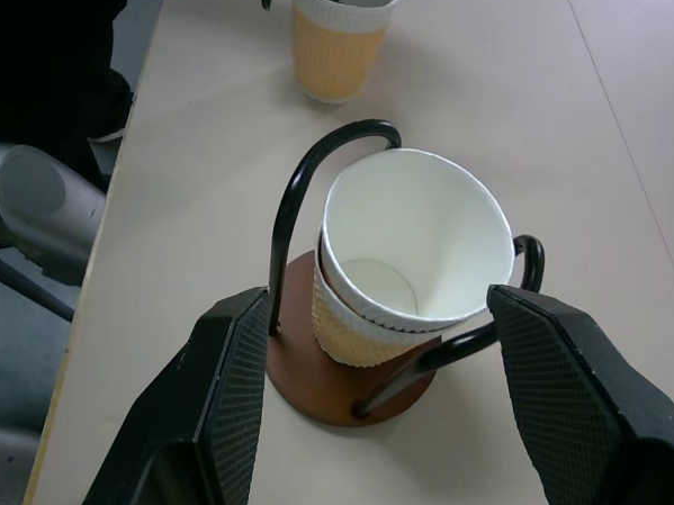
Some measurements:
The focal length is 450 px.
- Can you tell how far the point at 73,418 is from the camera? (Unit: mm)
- about 210 mm
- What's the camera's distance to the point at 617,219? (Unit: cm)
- about 33.5 cm
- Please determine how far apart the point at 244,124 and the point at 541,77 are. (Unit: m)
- about 0.271 m
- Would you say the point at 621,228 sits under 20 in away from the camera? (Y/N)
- Y
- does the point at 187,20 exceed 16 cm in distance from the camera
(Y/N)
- Y
